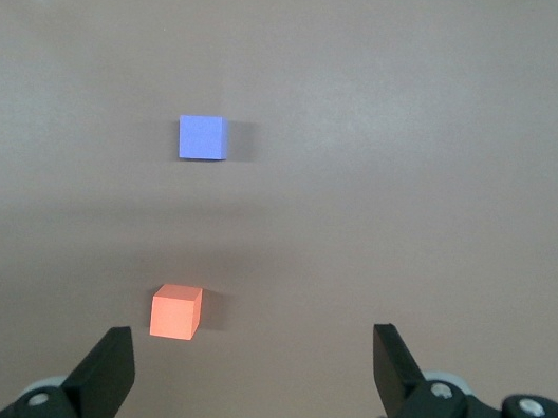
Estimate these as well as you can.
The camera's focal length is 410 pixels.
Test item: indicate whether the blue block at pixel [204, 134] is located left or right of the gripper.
Easy: left.
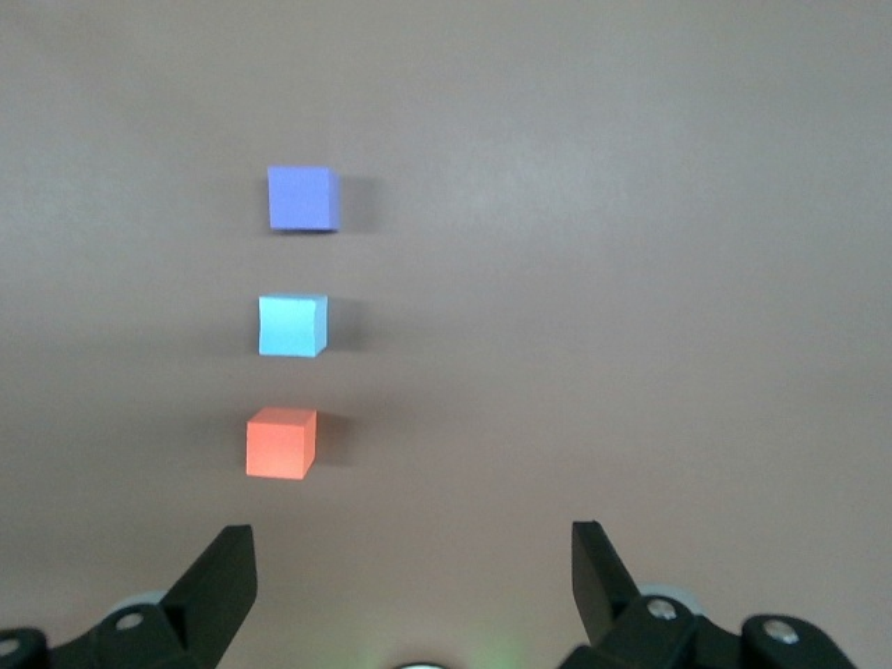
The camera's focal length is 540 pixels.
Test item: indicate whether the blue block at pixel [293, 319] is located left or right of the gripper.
Easy: left.
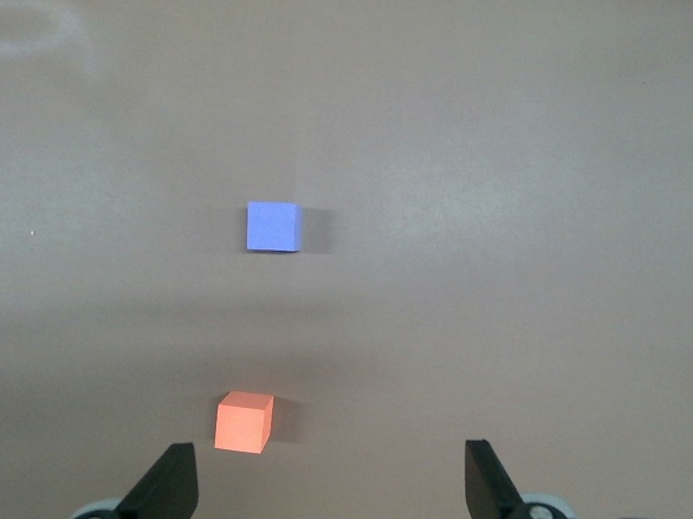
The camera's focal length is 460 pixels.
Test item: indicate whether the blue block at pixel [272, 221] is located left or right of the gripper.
Easy: left.
